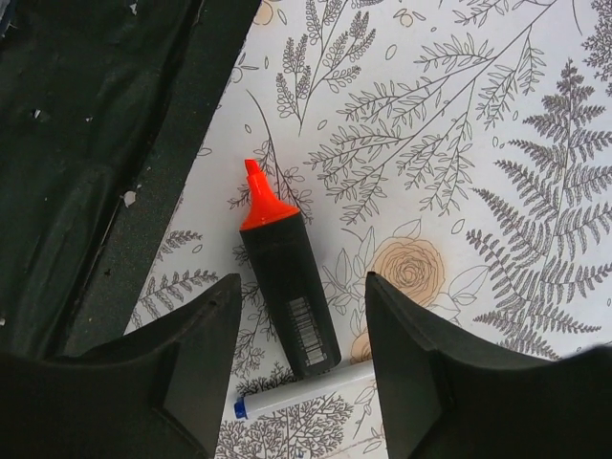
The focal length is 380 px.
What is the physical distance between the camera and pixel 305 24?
0.544 feet

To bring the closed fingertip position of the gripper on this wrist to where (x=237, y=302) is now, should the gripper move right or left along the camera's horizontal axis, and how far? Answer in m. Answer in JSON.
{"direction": "left", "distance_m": 0.024}

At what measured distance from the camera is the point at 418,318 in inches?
3.78

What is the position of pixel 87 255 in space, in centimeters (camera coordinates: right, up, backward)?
(-9.7, -1.0, -16.5)

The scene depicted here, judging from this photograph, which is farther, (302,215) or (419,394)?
(302,215)

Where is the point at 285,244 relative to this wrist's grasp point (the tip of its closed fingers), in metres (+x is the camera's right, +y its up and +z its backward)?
(-0.007, 0.015, -0.007)

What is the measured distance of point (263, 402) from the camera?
0.172 meters

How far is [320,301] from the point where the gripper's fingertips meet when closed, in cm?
2.2

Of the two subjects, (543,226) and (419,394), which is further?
(543,226)

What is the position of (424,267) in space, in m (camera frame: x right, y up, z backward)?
(0.058, -0.017, -0.186)

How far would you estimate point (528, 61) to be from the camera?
18.5 cm

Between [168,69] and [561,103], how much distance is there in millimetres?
192

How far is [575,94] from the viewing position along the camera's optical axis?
191 millimetres

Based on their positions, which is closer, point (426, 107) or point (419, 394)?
point (419, 394)

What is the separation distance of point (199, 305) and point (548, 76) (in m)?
0.199

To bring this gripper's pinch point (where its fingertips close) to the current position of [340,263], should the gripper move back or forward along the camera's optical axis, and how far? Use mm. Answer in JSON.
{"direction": "forward", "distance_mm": 30}

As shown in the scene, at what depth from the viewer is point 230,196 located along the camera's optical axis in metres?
0.168

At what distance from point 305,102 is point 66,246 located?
123mm

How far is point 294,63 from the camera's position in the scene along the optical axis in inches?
6.56

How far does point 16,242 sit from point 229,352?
109mm

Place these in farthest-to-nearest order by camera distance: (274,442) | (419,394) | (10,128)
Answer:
(274,442) > (10,128) > (419,394)

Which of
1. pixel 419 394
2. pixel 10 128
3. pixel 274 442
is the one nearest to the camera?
pixel 419 394

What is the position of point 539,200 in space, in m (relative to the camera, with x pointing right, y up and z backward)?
(0.121, 0.017, -0.193)

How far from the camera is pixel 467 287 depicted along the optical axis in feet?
0.626

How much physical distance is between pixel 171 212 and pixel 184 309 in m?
0.074

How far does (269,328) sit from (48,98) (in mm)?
136

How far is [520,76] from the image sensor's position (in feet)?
0.606
